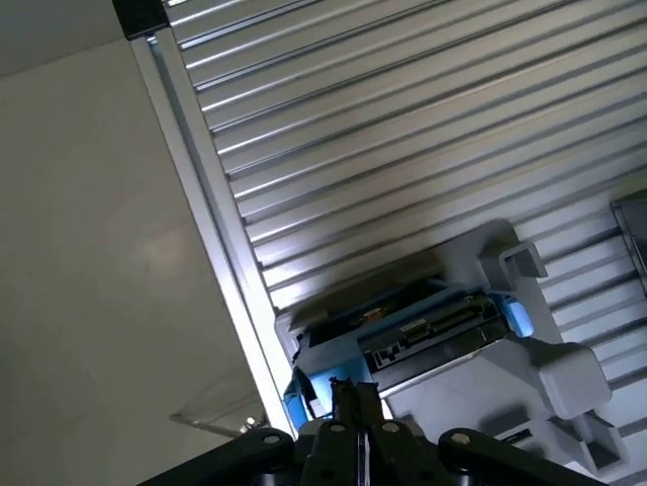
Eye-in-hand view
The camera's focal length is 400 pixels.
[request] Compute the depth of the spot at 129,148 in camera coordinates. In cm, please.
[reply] ~115.0 cm
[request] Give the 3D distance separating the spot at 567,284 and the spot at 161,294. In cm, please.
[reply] ~105.8 cm
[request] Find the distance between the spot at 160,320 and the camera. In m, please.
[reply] ~1.143 m
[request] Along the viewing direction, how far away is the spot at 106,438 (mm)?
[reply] ~1141 mm
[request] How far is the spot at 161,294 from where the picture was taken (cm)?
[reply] ~114.4 cm
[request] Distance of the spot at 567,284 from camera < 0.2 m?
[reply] No
